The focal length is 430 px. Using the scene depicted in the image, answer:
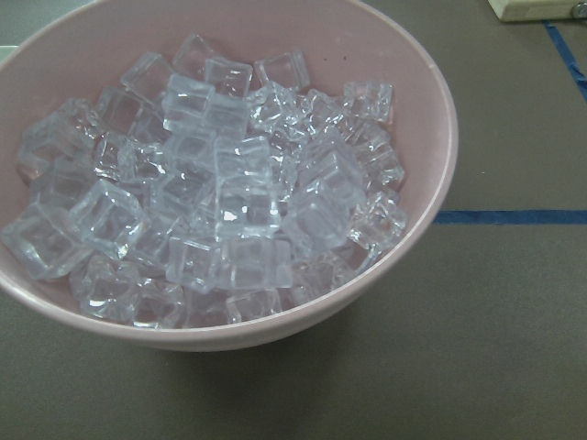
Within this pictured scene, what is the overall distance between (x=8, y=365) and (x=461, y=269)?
24.5 centimetres

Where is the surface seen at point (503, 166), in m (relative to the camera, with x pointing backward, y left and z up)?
(-0.284, -0.139, 0.037)

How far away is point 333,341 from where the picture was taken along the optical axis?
0.22m

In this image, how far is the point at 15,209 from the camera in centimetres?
18.3

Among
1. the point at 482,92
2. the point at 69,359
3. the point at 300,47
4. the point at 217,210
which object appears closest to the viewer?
the point at 217,210

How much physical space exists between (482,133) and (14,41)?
386mm

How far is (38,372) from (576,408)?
26.2cm

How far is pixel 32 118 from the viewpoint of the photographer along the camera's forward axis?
0.20 meters

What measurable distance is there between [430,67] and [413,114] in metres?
0.02

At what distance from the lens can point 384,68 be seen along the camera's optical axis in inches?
8.53

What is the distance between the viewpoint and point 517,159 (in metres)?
0.29

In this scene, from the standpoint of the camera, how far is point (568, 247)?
250 millimetres

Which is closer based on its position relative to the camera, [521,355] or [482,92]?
[521,355]

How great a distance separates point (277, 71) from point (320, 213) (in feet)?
0.36

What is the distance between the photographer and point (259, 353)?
0.22 meters

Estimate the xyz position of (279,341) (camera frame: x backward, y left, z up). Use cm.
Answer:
(-21.9, 0.8, -6.1)

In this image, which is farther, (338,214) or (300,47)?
(300,47)

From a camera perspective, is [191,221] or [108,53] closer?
[191,221]

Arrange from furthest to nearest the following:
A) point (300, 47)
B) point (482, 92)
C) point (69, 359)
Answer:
point (482, 92), point (300, 47), point (69, 359)

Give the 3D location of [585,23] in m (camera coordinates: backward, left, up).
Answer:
(-0.372, -0.256, 0.175)

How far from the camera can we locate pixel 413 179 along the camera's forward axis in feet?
0.64

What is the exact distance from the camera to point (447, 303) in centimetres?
23.1

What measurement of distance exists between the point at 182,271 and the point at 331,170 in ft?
0.27
